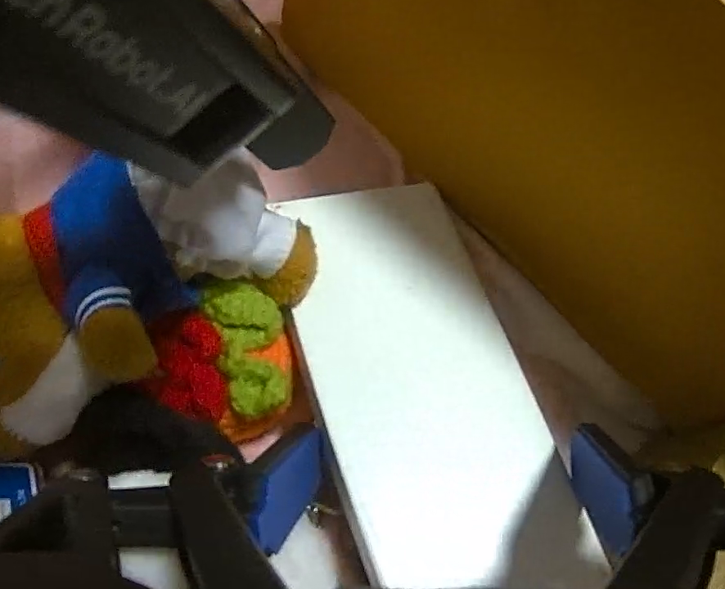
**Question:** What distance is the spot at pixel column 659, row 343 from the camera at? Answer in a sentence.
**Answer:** The spot at pixel column 659, row 343 appears at a camera distance of 16.4 centimeters.

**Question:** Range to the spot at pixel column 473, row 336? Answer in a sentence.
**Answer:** In camera coordinates, the spot at pixel column 473, row 336 has a depth of 16.0 centimeters.

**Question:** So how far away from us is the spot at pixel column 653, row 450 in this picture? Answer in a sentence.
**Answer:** The photo places the spot at pixel column 653, row 450 at a depth of 17.7 centimeters.

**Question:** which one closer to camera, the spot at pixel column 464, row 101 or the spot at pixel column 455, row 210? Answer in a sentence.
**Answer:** Measured from the camera, the closer of the spot at pixel column 464, row 101 and the spot at pixel column 455, row 210 is the spot at pixel column 464, row 101.

